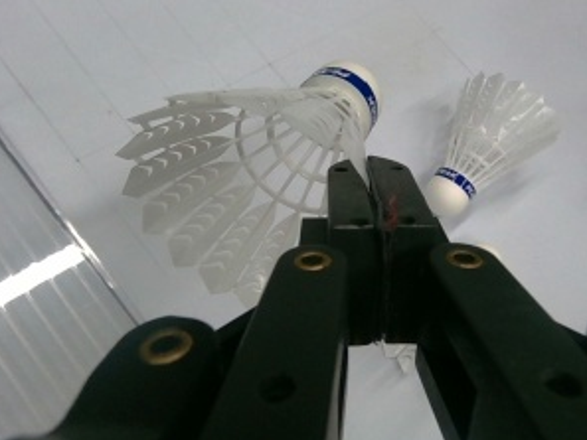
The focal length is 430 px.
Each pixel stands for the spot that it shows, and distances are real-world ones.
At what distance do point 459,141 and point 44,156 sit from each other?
0.216 m

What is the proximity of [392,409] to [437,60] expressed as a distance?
0.227 meters

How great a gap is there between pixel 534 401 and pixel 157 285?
0.189m

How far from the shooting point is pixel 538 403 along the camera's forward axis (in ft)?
0.154

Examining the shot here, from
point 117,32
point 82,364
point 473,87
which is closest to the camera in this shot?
point 82,364

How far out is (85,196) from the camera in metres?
0.221

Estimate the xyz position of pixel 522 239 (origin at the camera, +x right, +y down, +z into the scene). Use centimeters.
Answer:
(14.3, 1.2, 25.2)

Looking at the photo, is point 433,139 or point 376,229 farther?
point 433,139

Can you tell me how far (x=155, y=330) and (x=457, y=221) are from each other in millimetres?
219

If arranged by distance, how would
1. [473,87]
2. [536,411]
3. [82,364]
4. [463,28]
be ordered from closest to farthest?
[536,411]
[82,364]
[473,87]
[463,28]

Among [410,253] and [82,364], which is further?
[82,364]

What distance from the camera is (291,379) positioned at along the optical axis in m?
0.055

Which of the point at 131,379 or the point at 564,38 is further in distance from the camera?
the point at 564,38

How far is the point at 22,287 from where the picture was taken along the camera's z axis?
8.01 inches

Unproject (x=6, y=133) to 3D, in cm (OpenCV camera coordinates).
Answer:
(-13.9, -4.3, 22.6)

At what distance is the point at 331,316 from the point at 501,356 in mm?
25

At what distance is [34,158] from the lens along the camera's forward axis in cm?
22.4

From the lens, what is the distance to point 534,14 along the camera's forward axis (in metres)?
0.321

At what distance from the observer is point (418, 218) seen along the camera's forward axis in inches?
3.53

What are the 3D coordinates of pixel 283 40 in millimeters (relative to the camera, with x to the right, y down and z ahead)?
(-6, -113, 272)

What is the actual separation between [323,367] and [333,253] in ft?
0.094

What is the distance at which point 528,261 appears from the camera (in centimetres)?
24.8

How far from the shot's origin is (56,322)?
0.658 ft
